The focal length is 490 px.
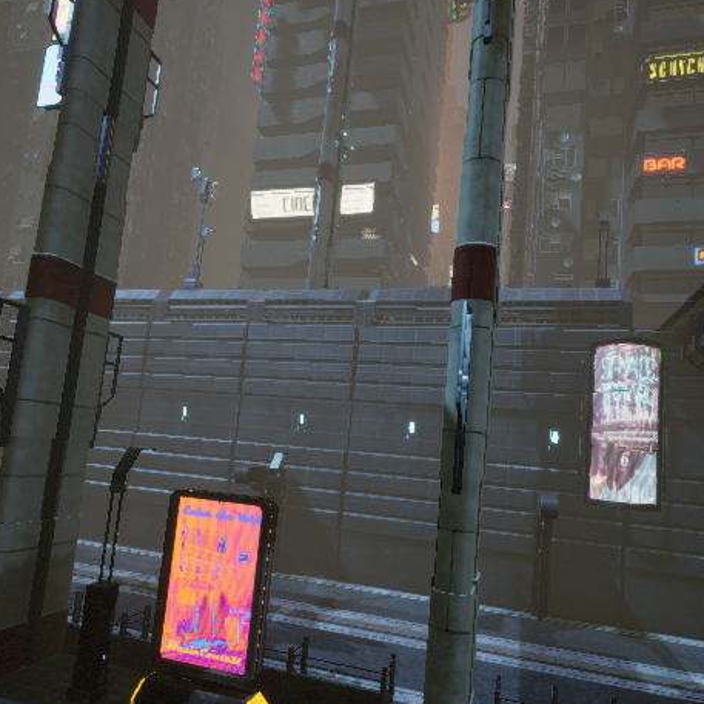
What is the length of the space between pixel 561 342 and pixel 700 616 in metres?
11.8

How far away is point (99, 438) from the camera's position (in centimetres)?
2751

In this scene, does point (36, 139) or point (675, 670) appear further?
point (36, 139)

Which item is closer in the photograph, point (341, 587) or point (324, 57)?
point (341, 587)

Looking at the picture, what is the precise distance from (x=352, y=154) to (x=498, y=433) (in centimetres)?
2845

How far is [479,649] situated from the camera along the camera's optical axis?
48.5 ft

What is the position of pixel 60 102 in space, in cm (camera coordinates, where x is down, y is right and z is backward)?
(-686, -805, -1517)

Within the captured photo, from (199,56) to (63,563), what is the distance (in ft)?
207

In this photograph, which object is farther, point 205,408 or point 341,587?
point 205,408

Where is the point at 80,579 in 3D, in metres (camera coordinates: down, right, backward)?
(9.12, -10.68, -19.62)

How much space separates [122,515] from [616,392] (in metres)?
25.0

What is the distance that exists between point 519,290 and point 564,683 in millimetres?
15826

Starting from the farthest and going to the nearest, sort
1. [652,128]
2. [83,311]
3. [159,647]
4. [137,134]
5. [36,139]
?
[36,139], [652,128], [137,134], [83,311], [159,647]

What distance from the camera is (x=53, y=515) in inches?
504

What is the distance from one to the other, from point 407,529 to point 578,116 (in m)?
30.2

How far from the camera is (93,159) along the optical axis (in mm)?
14393

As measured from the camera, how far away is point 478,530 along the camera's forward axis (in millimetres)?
9697

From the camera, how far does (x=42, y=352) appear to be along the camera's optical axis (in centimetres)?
1278

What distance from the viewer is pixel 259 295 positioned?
27.3 metres

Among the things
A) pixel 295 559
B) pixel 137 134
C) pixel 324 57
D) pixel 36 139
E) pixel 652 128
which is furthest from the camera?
pixel 36 139

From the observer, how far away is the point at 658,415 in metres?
18.4

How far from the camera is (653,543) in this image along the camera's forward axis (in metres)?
17.8

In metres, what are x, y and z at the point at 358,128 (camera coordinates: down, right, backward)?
(-17.10, 0.67, -40.17)
